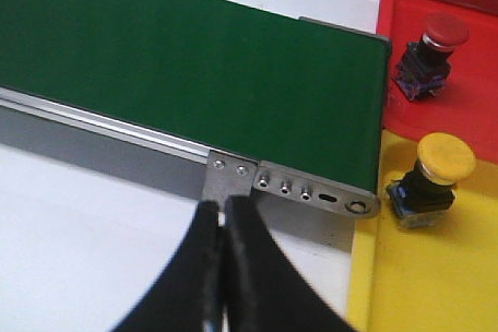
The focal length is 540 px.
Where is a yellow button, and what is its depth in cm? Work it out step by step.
Location: (447, 158)
Edges: (436, 132), (456, 182)
Size in pixels = sqrt((456 - 436)^2 + (182 - 132)^2) = 54 px
True size: about 3.6 cm
Depth = focal length * true size / size in pixels = 540 * 3.6 / 54 = 36.0 cm
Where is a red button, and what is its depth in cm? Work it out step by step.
Location: (445, 27)
Edges: (425, 29), (467, 29)
Size in pixels = 467 - 425 = 42 px
True size: about 3.5 cm
Depth = focal length * true size / size in pixels = 540 * 3.5 / 42 = 45.0 cm
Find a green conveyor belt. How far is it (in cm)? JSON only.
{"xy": [211, 71], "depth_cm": 39.5}
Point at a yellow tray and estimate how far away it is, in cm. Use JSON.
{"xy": [469, 292], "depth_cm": 37.3}
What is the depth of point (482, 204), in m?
0.422
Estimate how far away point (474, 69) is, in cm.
52.5
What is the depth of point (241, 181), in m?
0.360
